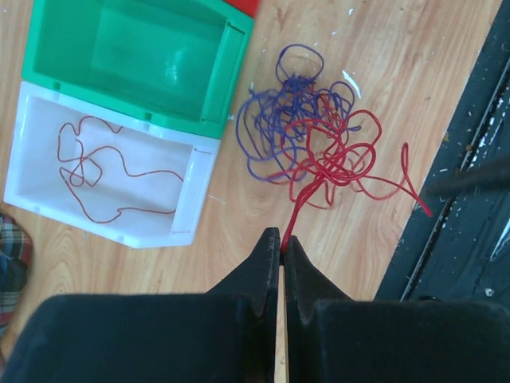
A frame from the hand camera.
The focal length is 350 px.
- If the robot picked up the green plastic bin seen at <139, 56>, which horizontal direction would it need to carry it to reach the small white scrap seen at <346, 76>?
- Right.
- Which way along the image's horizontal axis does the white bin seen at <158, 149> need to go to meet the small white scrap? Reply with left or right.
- Right.
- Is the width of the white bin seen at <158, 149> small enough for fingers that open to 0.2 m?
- Yes.
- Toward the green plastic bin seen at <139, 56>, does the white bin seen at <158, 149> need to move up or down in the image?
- Up.
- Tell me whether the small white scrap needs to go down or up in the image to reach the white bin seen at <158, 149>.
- Down.
